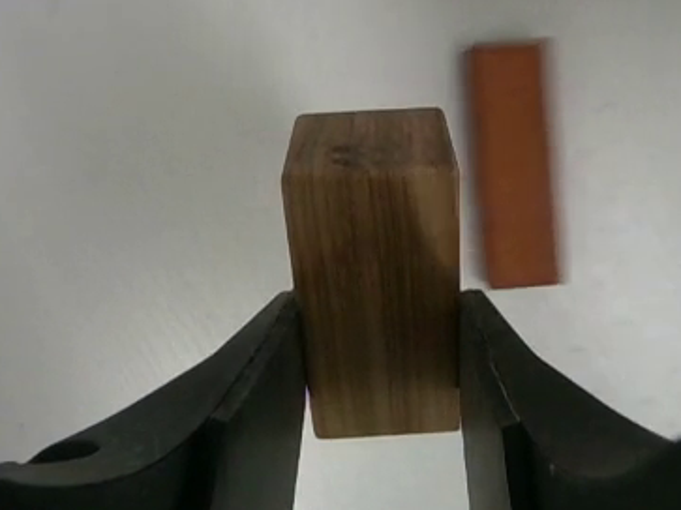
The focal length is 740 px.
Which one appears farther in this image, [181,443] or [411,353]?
[411,353]

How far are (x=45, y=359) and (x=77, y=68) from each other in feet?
0.370

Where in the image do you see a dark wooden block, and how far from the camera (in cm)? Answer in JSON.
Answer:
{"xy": [370, 237], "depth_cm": 13.2}

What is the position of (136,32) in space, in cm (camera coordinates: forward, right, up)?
(28.3, -7.7, 8.4)

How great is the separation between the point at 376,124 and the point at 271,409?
61 millimetres

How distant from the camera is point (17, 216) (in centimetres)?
29.4

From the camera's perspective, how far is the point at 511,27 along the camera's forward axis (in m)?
0.274

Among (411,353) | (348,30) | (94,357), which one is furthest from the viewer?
(94,357)

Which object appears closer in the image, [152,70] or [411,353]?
[411,353]

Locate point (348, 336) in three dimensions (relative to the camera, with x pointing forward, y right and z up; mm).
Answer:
(140, 2, -15)

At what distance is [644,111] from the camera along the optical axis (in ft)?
0.900

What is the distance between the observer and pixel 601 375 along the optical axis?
28.8 centimetres

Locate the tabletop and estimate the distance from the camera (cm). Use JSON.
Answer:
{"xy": [87, 38], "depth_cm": 28.4}

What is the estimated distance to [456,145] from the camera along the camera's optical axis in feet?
0.919

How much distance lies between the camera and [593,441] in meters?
0.075

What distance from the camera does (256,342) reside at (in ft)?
0.379

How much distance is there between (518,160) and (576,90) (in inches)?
1.54

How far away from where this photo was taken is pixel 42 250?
0.969 feet

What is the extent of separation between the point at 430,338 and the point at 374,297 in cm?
1.4
